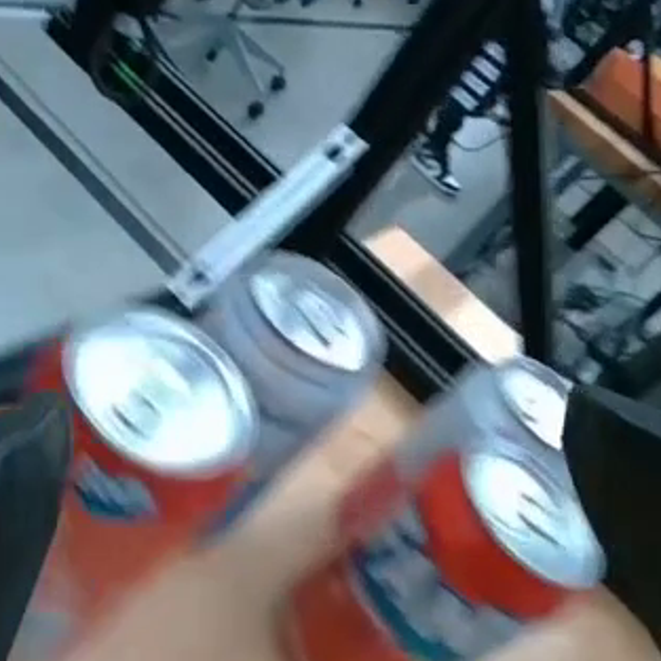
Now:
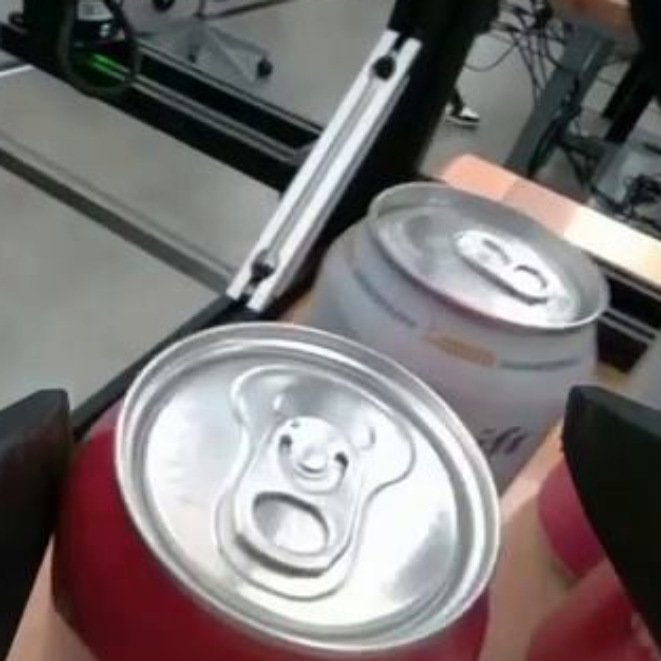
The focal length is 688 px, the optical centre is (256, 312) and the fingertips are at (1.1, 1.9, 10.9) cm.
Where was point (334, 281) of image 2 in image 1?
[221, 304]
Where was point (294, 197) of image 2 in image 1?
[237, 229]
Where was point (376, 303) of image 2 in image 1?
[240, 322]
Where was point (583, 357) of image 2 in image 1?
[344, 386]
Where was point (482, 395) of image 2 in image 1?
[279, 390]
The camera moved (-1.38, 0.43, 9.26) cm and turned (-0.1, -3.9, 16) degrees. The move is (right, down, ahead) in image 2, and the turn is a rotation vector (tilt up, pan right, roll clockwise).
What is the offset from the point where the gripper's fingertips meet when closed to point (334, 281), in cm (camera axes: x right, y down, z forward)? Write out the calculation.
Same point in image 1: (221, 304)
Lens distortion: small
Without the rotation = (221, 304) rotated by (0.1, 3.9, -16) degrees = (266, 306)
Shift in x = 266 - 334 = -68 px
Pixels from centre = 266 - 256 = 10 px
Depth = (focal length · move right - pixels from centre · move ahead) / shift = (688 · (-1.38) - 10 · 9.26) / (-68) = (-949.44 - 92.6) / (-68) = -1042.04 / (-68) = 15.3 cm
Right of the camera = (x - centre x) · depth / focal length = (334 - 256) · 15.3 / 688 = 1.7 cm
Down from the camera = (y - centre y) · depth / focal length = (281 - 312) · 15.3 / 688 = -0.7 cm
Offset = (right, down, depth) - fingertips = (1.7, -0.7, 15.3) - (1.1, 1.9, 10.9) = (0.6, -2.6, 4.4) cm
Would the fingertips close on that exact spot? no
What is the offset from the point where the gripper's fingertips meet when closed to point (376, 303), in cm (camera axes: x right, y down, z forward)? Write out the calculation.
Same point in image 1: (240, 322)
Lens distortion: small
Without the rotation = (240, 322) rotated by (0.1, 3.9, -16) degrees = (289, 318)
Shift in x = 289 - 376 = -87 px
Pixels from centre = 289 - 256 = 33 px
Depth = (focal length · move right - pixels from centre · move ahead) / shift = (688 · (-1.38) - 33 · 9.26) / (-87) = (-949.44 - 305.58) / (-87) = -1255.02 / (-87) = 14.4 cm
Right of the camera = (x - centre x) · depth / focal length = (376 - 256) · 14.4 / 688 = 2.5 cm
Down from the camera = (y - centre y) · depth / focal length = (303 - 312) · 14.4 / 688 = -0.2 cm
Offset = (right, down, depth) - fingertips = (2.5, -0.2, 14.4) - (1.1, 1.9, 10.9) = (1.4, -2.1, 3.5) cm
Would the fingertips close on that exact spot? no
